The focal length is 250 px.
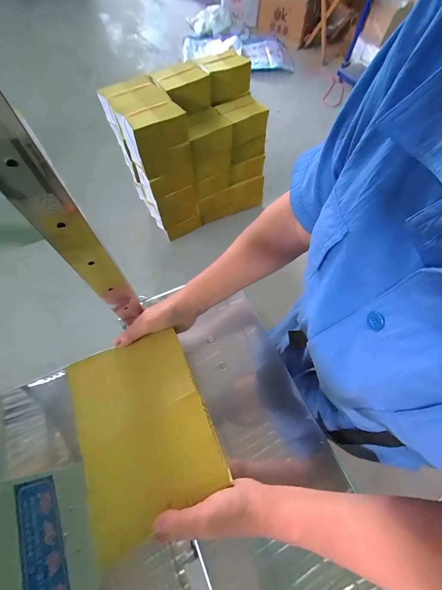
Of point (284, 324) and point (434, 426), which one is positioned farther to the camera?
point (284, 324)

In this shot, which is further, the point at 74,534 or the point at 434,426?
the point at 74,534

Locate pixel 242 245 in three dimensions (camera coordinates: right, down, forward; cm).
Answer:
(3.3, -7.6, 38.7)

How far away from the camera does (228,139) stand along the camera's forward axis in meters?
1.222

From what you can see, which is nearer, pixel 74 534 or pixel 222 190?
pixel 74 534

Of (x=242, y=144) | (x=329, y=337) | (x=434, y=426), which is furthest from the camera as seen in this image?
(x=242, y=144)

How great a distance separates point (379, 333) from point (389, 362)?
24 millimetres

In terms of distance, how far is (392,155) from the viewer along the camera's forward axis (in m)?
0.190

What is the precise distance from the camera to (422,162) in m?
0.178

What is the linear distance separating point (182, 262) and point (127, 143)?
65.4cm

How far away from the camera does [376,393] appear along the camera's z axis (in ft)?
0.734

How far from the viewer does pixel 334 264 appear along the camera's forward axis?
24.0 centimetres

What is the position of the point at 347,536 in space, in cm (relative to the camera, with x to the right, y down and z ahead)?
(12.6, 24.1, 25.1)

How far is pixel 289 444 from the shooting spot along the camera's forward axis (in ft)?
2.127

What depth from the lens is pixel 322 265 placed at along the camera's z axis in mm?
258

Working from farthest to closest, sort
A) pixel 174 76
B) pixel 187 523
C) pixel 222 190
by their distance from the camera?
pixel 222 190 > pixel 174 76 > pixel 187 523

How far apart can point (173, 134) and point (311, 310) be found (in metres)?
1.133

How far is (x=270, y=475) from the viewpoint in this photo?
0.478m

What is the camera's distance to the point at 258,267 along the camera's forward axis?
39.7 centimetres

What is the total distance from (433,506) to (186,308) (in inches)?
14.32

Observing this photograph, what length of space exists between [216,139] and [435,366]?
128.3 centimetres

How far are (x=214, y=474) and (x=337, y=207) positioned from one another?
1.105 ft

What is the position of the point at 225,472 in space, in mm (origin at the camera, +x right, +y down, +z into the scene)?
(6, 223, 315)
